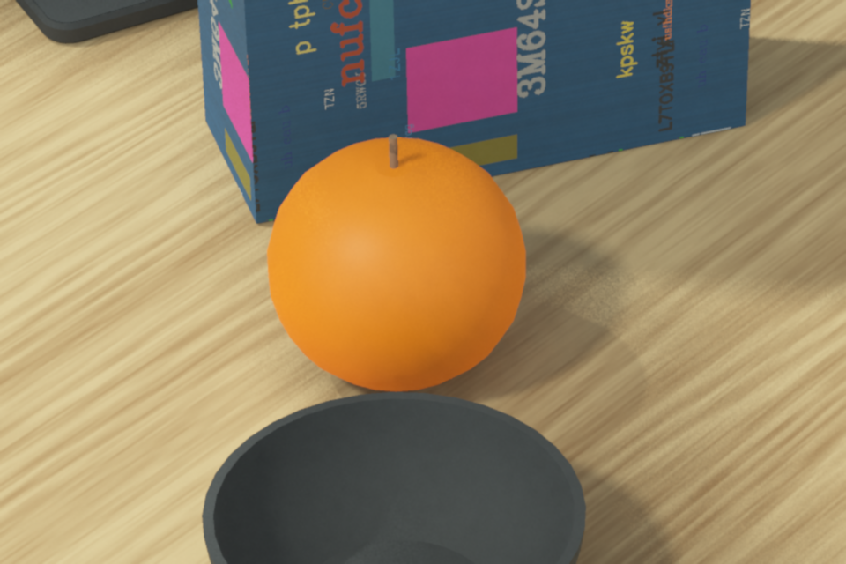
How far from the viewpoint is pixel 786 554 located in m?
1.020

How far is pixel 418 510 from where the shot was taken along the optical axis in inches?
40.30

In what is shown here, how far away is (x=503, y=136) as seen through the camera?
1.160 meters

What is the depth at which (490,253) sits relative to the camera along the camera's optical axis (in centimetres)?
104.8

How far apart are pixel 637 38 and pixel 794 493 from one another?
182 millimetres

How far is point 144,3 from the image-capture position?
4.072ft

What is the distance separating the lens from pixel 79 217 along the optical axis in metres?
1.155

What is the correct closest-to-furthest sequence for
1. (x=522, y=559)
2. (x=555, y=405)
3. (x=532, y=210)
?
(x=522, y=559) → (x=555, y=405) → (x=532, y=210)

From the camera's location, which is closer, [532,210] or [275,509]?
[275,509]

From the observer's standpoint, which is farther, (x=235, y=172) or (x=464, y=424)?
(x=235, y=172)

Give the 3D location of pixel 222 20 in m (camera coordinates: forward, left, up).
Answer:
(1.137, 0.062, 0.081)

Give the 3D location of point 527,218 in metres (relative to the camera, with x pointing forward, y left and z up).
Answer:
(1.150, -0.033, 0.020)

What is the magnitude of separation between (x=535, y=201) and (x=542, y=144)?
21 millimetres

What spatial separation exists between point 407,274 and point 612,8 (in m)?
0.151

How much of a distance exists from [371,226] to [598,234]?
0.125 metres

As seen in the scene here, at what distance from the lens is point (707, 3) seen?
1155 millimetres

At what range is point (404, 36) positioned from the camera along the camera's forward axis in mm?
1126

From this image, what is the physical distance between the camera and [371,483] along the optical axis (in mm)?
1024

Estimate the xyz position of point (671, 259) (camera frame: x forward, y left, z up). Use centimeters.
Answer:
(113.2, -7.6, 0.7)

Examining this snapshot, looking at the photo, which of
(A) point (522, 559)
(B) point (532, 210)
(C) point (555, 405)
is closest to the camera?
(A) point (522, 559)

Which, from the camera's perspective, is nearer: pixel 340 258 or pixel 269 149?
pixel 340 258

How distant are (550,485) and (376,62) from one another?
0.605ft

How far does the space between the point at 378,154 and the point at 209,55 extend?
12.8 centimetres
